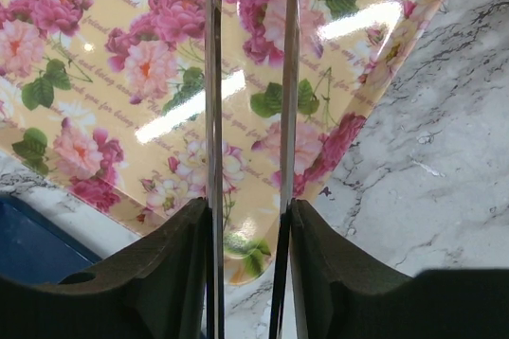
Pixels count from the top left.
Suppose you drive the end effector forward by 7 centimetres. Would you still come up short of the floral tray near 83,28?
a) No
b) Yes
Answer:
b
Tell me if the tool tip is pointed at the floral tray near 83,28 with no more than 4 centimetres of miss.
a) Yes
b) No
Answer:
b
